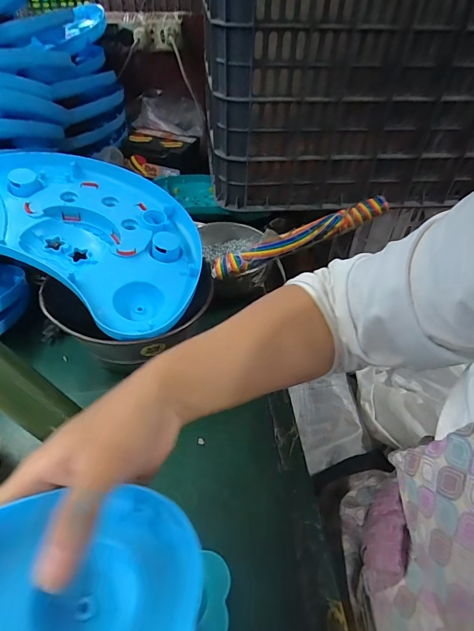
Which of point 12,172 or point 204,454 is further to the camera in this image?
point 12,172

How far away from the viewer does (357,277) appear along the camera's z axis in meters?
0.32

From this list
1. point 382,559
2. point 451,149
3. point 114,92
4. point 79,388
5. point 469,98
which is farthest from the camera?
point 114,92

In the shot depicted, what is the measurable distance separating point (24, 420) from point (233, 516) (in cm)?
20.1

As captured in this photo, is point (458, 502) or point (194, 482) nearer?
point (458, 502)

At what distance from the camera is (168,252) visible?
0.46 meters

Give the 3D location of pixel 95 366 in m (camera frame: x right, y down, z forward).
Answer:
(-0.178, 0.064, 0.473)

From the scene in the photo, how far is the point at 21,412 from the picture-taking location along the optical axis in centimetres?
30.7

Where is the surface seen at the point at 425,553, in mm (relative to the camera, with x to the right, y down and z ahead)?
(108, 137, 215)

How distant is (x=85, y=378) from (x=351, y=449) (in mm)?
454

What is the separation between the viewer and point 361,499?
15.78 inches

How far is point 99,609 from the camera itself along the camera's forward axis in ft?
0.70

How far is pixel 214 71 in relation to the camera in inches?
20.90

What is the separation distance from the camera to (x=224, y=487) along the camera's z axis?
367mm

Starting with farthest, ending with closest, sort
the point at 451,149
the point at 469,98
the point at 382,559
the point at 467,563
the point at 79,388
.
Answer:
1. the point at 451,149
2. the point at 469,98
3. the point at 79,388
4. the point at 382,559
5. the point at 467,563

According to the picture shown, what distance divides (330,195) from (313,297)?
366 millimetres

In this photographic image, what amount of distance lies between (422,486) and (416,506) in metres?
0.02

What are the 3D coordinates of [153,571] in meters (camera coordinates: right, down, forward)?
(-0.050, 0.153, 0.224)

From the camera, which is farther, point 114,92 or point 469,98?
point 114,92

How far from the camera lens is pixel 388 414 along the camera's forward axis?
0.63m

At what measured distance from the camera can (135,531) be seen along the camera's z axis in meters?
0.23

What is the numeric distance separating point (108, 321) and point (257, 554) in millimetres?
260

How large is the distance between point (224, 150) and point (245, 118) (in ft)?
0.21
